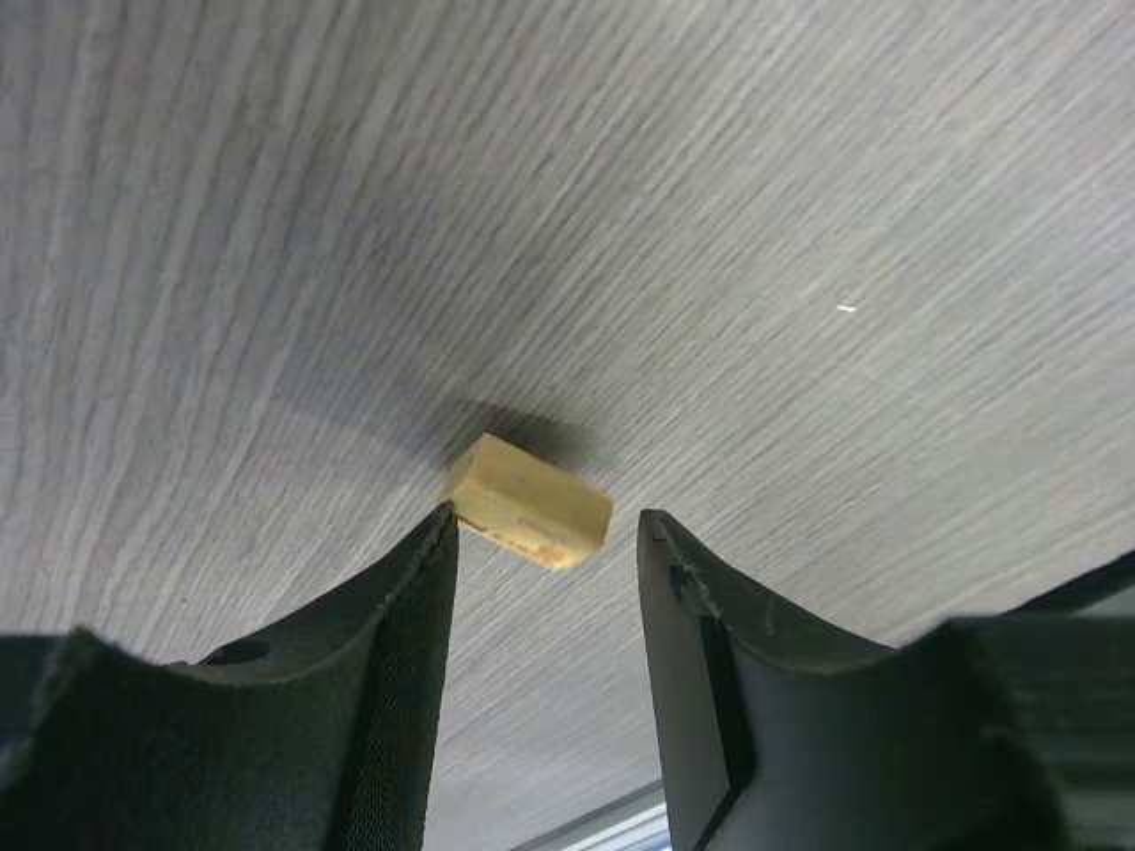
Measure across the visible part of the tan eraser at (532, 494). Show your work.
True span: about 1.9 cm
Opposite edges: (507, 547), (548, 464)
Span in pixels = sqrt((548 - 507)^2 + (547 - 464)^2) = 93 px
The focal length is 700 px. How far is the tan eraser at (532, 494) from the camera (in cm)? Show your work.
Depth = focal length * true span / span in pixels = 700 * 1.9 / 93 = 14.3 cm
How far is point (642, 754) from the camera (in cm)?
33.0
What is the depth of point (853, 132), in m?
0.108
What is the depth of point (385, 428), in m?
0.145
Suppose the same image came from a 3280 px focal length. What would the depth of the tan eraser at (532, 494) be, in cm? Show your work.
Depth = focal length * true span / span in pixels = 3280 * 1.9 / 93 = 67.0 cm
